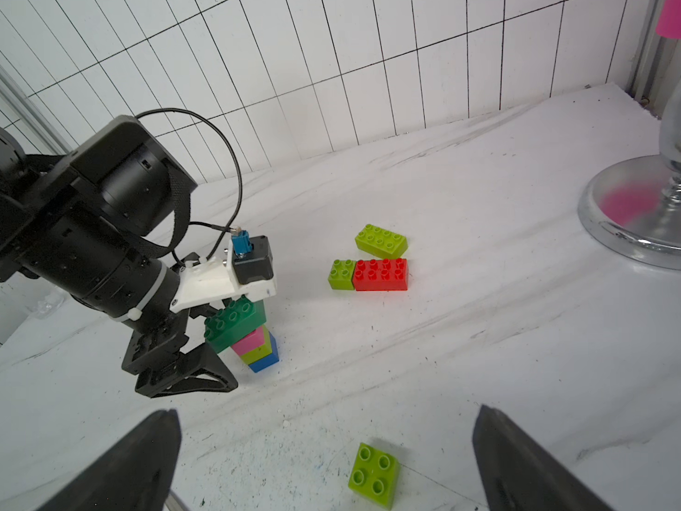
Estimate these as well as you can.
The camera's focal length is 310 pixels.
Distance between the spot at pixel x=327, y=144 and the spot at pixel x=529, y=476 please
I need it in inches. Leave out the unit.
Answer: 26
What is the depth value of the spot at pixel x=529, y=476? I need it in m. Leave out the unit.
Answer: 0.08
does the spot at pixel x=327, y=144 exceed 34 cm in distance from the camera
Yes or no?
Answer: yes
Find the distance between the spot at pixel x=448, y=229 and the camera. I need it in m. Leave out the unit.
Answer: 0.42
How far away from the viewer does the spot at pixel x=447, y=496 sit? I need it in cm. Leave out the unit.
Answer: 24
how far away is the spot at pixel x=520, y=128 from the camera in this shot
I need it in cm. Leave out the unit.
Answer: 53
